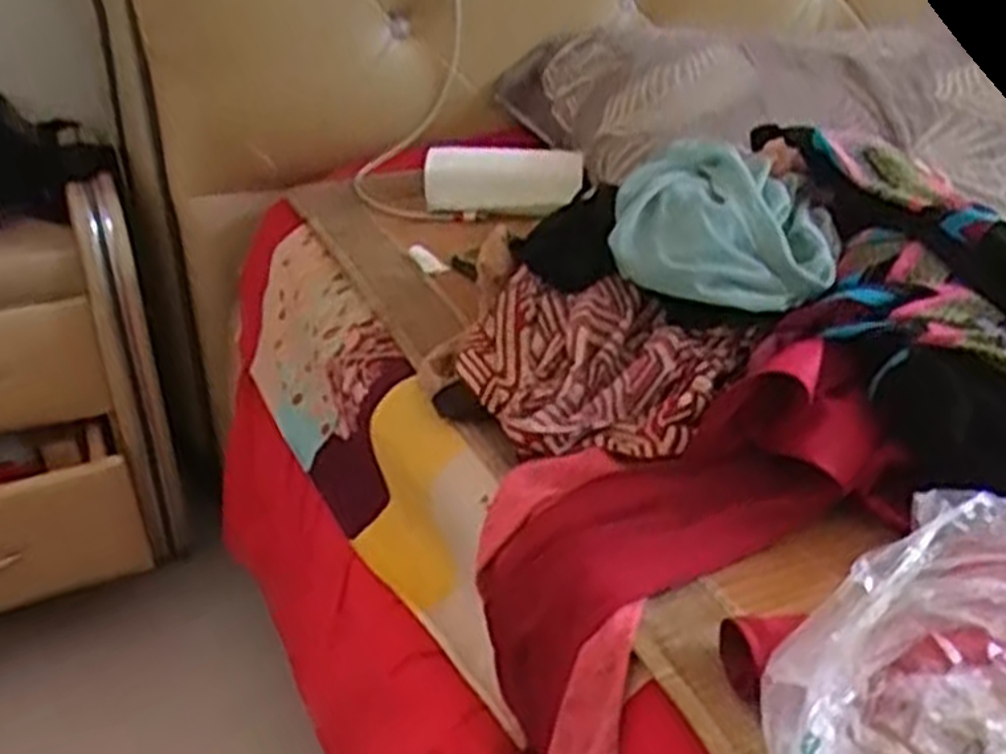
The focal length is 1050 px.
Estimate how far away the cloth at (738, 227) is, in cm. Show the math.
Edges: (607, 237), (839, 237)
Real size ≈ 15.3 cm
Apparent size = 839 − 607 = 232 px
Depth = focal length × real size ÷ apparent size = 1050 × 15.3 ÷ 232 = 69.2 cm
